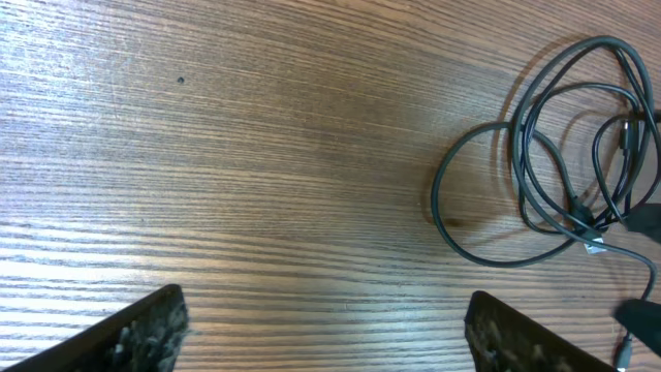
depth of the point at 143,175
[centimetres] 16.1
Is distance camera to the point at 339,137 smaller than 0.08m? Nope.
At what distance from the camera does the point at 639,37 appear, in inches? 9.4
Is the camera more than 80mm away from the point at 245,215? Yep.
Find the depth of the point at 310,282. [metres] 0.204
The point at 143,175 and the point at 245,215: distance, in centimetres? 5.3
